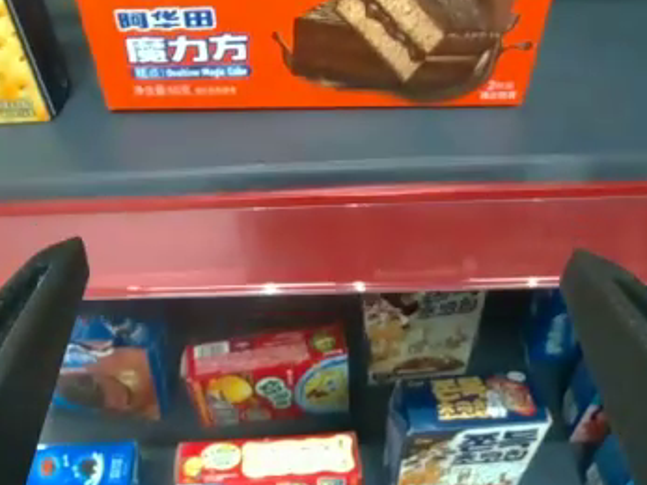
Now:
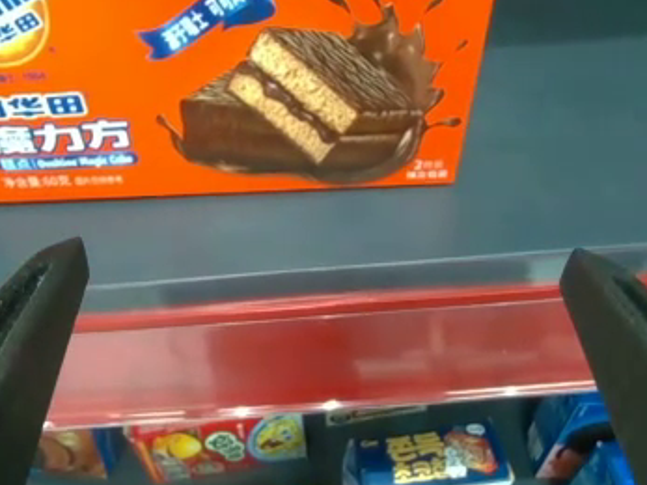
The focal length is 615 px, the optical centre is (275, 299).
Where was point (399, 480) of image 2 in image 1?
[443, 416]
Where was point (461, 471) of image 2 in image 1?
[501, 411]
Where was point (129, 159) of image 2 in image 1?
[244, 71]
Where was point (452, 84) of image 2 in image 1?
[528, 10]
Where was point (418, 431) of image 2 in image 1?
[462, 376]
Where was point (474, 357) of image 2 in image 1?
[535, 246]
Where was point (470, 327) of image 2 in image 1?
[533, 218]
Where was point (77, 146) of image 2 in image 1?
[202, 57]
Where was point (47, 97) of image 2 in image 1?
[184, 11]
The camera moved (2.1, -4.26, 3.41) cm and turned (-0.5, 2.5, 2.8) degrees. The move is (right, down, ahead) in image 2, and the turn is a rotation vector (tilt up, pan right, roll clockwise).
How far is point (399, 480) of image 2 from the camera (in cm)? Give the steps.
Same point in image 1: (443, 416)
Lens distortion: small
Corrected for the turn = (443, 416) rotated by (0.5, -2.5, -2.8) degrees = (420, 402)
Parallax in y = 402 - 480 = -78 px
Pixels from centre = 402 - 299 = 103 px
Depth = (focal length · move down - pixels from centre · move ahead) / parallax = (615 · (-4.26) - 103 · 3.41) / (-78) = (-2619.9 - 351.23) / (-78) = -2971.13 / (-78) = 38.1 cm
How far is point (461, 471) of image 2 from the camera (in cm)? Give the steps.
Same point in image 1: (501, 411)
Lens distortion: small
Corrected for the turn = (501, 411) rotated by (0.5, -2.5, -2.8) degrees = (476, 393)
Parallax in y = 393 - 471 = -78 px
Pixels from centre = 393 - 299 = 94 px
Depth = (focal length · move down - pixels from centre · move ahead) / parallax = (615 · (-4.26) - 94 · 3.41) / (-78) = (-2619.9 - 320.54) / (-78) = -2940.44 / (-78) = 37.7 cm
